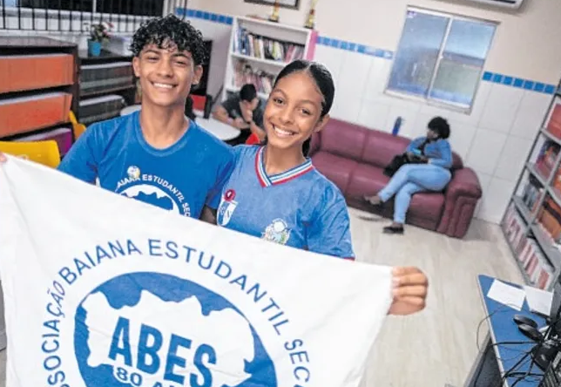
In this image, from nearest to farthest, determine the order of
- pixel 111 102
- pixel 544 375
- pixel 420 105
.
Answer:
pixel 544 375
pixel 111 102
pixel 420 105

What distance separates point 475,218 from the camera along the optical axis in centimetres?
546

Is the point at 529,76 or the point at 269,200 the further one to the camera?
the point at 529,76

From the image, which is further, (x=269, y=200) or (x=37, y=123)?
(x=37, y=123)

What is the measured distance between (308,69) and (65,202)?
27.9 inches

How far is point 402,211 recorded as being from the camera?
181 inches

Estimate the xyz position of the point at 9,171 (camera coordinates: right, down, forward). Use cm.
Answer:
(-66, -5, 104)

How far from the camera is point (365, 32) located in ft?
16.8

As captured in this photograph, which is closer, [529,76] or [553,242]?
[553,242]

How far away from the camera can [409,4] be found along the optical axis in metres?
4.94

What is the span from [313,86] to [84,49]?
12.2 feet

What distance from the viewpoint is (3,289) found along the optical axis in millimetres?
1118

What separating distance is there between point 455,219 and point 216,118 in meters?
2.72

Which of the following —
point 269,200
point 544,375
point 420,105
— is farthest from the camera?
point 420,105

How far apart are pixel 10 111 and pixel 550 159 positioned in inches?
197

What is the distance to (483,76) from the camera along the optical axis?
16.3ft

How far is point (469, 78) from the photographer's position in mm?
5645

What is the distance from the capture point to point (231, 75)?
546 centimetres

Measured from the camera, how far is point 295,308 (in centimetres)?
100

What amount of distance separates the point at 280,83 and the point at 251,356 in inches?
28.1

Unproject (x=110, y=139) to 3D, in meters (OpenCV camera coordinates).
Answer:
(-0.50, -0.16, 1.26)

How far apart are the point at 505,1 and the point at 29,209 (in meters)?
5.04

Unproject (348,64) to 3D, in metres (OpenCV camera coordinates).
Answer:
(0.81, -1.56, 5.28)
